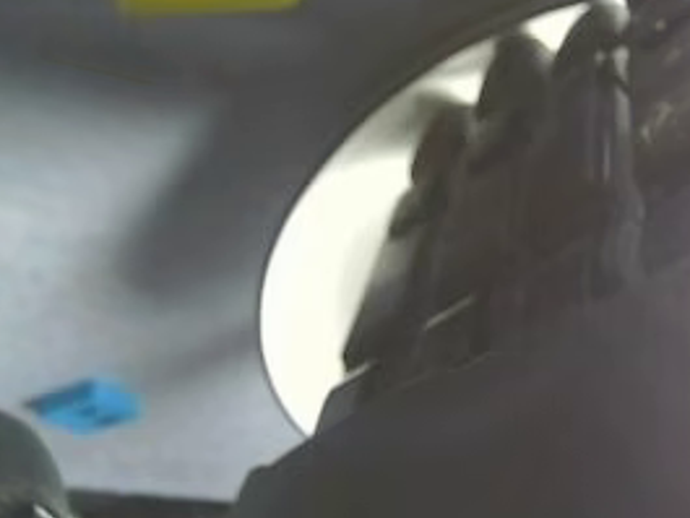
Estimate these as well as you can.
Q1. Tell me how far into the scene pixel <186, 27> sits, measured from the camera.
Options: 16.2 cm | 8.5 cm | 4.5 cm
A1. 16.2 cm

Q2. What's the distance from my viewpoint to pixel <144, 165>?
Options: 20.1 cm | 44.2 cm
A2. 20.1 cm

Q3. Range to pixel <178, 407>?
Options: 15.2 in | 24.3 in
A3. 15.2 in

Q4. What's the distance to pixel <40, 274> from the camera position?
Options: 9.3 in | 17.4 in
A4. 9.3 in

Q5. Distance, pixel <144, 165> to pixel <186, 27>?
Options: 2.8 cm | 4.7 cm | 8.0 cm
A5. 4.7 cm

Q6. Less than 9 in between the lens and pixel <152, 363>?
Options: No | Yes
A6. No

